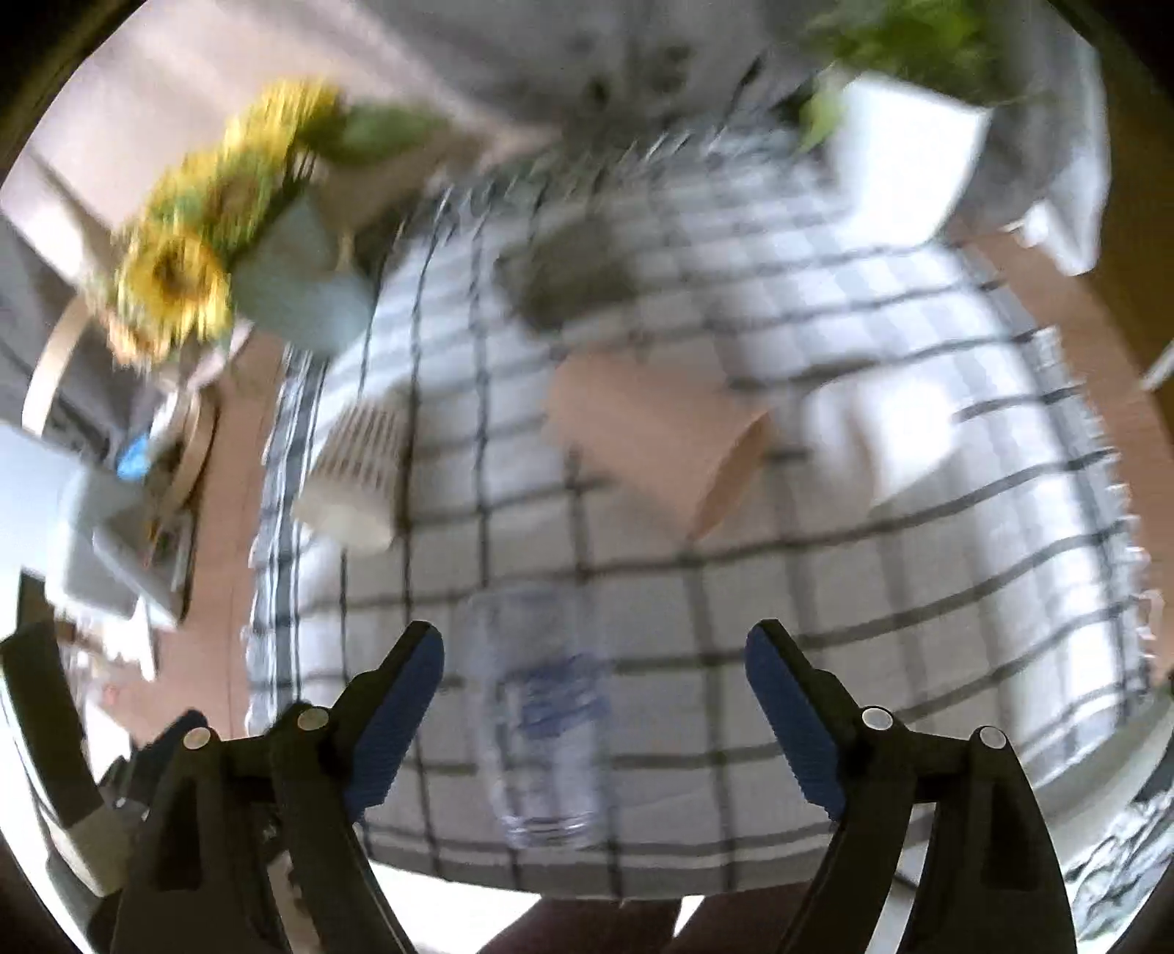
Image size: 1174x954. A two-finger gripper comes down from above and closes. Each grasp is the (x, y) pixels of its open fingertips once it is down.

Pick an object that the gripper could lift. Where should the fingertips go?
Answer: [[597, 504], [685, 371]]

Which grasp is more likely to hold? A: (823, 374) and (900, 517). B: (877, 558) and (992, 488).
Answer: A

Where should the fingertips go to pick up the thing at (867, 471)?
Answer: [[847, 370], [935, 499]]

